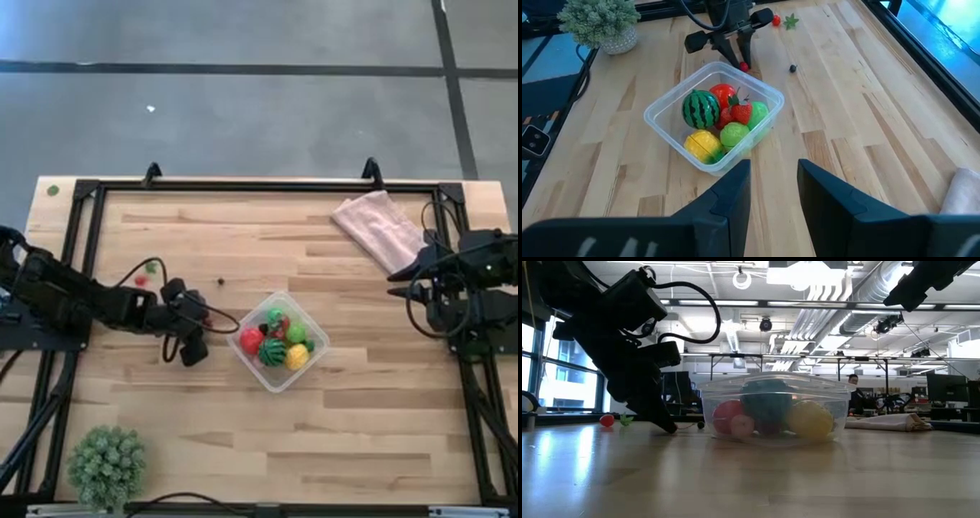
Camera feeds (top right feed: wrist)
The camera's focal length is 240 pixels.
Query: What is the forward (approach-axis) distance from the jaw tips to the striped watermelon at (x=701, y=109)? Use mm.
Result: 260mm
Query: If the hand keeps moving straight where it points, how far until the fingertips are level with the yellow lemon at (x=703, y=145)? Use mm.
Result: 231mm
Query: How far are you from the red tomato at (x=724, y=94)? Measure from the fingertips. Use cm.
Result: 30.4cm
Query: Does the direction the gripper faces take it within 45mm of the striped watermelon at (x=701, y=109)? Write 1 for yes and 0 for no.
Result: 0
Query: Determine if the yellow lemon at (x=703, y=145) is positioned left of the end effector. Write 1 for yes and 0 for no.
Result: 1
